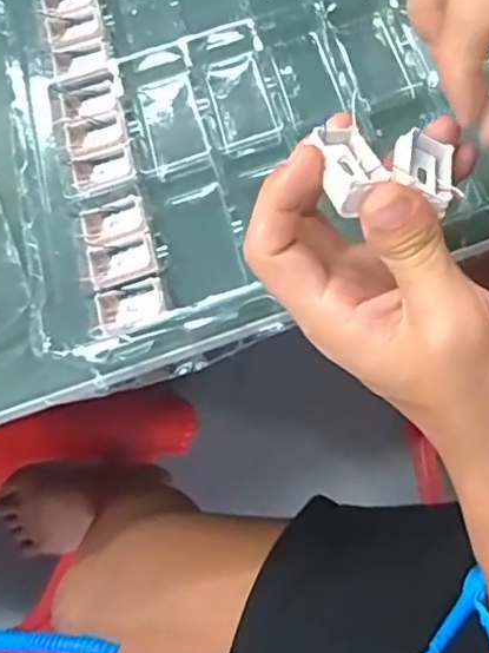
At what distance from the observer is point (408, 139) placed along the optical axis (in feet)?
0.797

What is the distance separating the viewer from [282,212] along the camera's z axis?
23.4 cm

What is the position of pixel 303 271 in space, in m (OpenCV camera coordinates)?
(0.022, -0.021, 0.243)

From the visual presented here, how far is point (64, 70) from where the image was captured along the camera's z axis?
0.406 m

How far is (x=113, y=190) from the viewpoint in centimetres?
37.7

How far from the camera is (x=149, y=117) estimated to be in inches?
16.17

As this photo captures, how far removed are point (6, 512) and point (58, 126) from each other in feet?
2.264

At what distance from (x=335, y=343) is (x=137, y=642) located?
29.9cm

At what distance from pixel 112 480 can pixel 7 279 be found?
1.959 feet

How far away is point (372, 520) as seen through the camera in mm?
525

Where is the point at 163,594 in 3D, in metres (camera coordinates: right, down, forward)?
(-0.043, 0.152, 0.470)

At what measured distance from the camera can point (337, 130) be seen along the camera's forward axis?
0.240 meters

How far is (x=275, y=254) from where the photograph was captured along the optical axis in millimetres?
241

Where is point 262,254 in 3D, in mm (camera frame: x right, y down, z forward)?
(7, -27, 241)

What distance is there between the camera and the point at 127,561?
48.5cm

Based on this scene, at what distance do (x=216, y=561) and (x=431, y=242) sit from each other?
0.315 m
